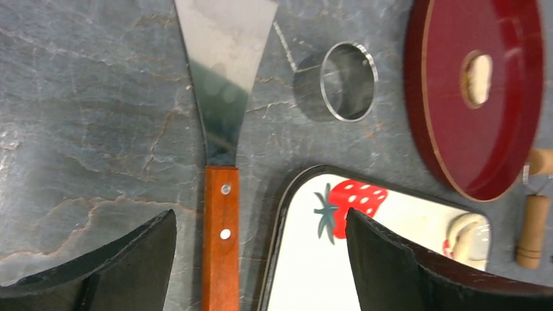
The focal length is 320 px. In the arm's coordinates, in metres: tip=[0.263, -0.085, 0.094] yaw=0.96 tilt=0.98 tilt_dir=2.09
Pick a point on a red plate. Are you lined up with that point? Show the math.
Red plate: at (474, 140)
Where the gripper would land, going straight down: (202, 204)
Error right in the picture ≈ 0.367 m
Error up in the picture ≈ 0.059 m
Picture right, in the arm's axes = (cos(yaw), sin(yaw)) = (cos(0.96), sin(0.96)) = (0.574, 0.819)
Picture up, in the arm's axes = (-sin(yaw), cos(yaw)) = (-0.819, 0.574)
Move = error right · picture right + error up · picture up = 0.367 · (0.574, 0.819) + 0.059 · (-0.819, 0.574) = (0.162, 0.334) m
Goal = tip + move = (0.263, -0.085) + (0.162, 0.334) = (0.425, 0.249) m
Length of the move = √(0.162² + 0.334²) = 0.371 m
Lined up (within 0.02 m)? 0.371 ≥ 0.02, so no
